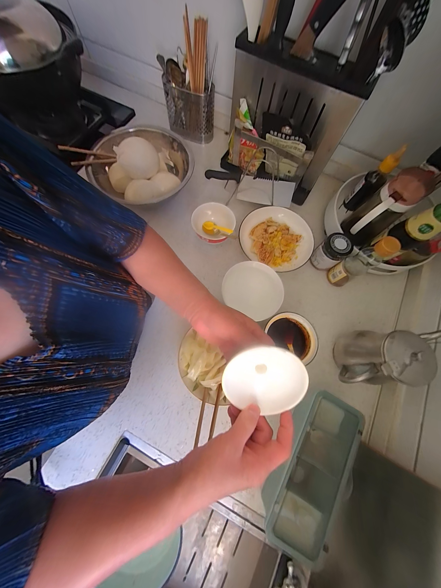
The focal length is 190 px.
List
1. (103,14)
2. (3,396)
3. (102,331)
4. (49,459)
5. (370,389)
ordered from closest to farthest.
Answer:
(3,396) < (102,331) < (49,459) < (370,389) < (103,14)

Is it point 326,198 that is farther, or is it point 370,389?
point 326,198

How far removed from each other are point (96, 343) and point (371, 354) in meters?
0.483

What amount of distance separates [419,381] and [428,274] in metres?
0.312

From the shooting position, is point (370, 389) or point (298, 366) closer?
point (298, 366)

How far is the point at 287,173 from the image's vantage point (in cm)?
55.3

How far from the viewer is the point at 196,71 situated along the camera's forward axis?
0.543 metres

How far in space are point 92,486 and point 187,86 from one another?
0.901m

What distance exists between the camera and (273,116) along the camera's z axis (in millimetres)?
431

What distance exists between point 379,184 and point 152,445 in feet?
2.670

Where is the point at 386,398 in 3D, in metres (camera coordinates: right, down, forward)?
(0.363, 0.228, 0.421)

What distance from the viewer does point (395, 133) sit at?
1.863 ft

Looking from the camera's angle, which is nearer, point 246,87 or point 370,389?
point 370,389

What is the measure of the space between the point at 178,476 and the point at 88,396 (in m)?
0.143

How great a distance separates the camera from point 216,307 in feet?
0.883

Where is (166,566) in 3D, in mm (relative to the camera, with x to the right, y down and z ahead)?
(-100, 501, 353)

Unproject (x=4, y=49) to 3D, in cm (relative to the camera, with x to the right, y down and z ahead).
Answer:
(-49.0, -55.5, 43.6)

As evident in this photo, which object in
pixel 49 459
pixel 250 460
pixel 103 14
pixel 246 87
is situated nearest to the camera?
pixel 250 460

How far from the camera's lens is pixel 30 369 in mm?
175

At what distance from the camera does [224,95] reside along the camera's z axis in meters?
0.590

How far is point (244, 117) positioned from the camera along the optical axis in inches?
19.47

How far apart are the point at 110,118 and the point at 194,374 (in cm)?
86.8

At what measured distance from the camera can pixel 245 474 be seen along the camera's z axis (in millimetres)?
201
